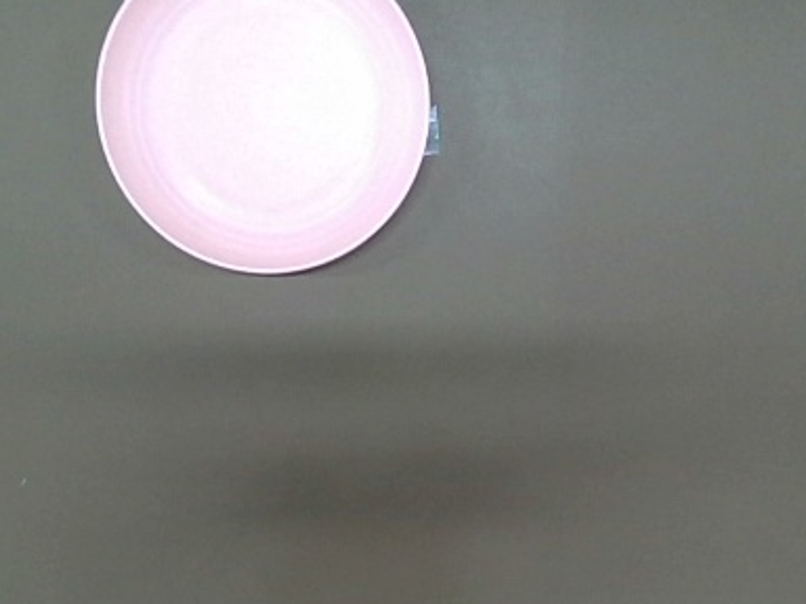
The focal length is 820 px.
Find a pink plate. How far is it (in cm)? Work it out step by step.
Location: (263, 82)
Endpoints: (97, 101), (429, 101)
Apparent size = 429 - 97 = 332 px
Actual size ≈ 19.9 cm
Depth = focal length · actual size / apparent size = 820 · 19.9 / 332 = 49.2 cm
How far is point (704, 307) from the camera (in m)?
0.529
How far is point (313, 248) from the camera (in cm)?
50.8
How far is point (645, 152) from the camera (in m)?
0.513
